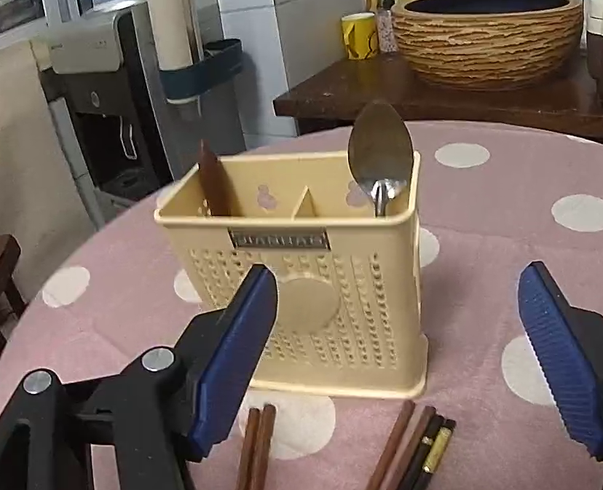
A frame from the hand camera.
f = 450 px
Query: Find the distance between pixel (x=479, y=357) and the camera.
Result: 29.6 centimeters
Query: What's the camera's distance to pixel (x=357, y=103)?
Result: 76.3 centimeters
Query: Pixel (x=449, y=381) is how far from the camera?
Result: 28.8 centimeters
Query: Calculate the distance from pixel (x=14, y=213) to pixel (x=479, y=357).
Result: 102.2 centimeters
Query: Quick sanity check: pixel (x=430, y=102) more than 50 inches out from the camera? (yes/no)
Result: no
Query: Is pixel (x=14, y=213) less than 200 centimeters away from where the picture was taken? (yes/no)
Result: yes
